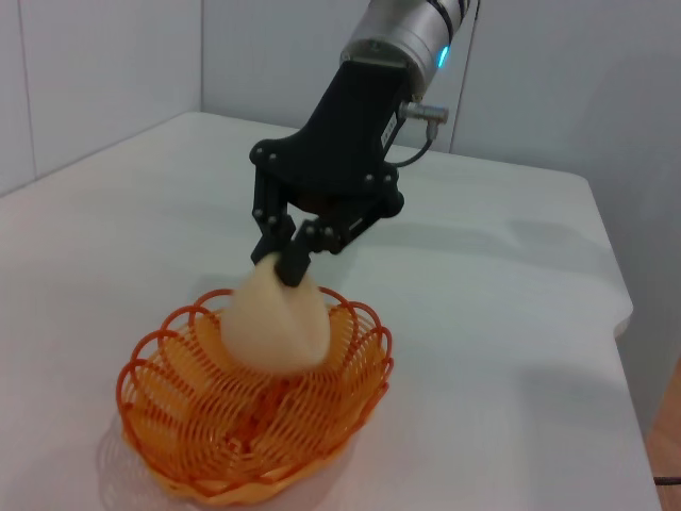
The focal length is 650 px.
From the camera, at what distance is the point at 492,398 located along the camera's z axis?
0.425 m

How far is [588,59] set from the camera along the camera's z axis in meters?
0.829

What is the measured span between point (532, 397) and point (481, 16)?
1.893ft

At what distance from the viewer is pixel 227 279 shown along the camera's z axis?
0.527 m

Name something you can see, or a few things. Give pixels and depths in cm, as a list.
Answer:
- basket (255, 410): 36.7 cm
- pastry (276, 325): 33.6 cm

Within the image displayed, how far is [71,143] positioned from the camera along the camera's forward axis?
697 mm

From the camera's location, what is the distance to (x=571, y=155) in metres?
0.883

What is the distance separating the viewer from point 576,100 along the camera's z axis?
85.4 cm

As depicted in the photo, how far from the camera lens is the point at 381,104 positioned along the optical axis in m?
0.384

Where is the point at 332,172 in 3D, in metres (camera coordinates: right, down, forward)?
(-0.001, -0.048, 0.364)

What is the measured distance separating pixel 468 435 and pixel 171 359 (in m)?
0.180

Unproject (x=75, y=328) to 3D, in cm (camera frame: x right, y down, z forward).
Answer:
(-17.6, 4.8, 44.4)

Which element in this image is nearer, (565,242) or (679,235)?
(565,242)

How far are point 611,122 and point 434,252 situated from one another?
15.49 inches

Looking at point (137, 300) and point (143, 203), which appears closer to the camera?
point (137, 300)

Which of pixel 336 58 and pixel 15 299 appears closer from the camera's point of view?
pixel 15 299

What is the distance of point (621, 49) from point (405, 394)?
614 mm

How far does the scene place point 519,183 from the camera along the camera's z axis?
837 mm
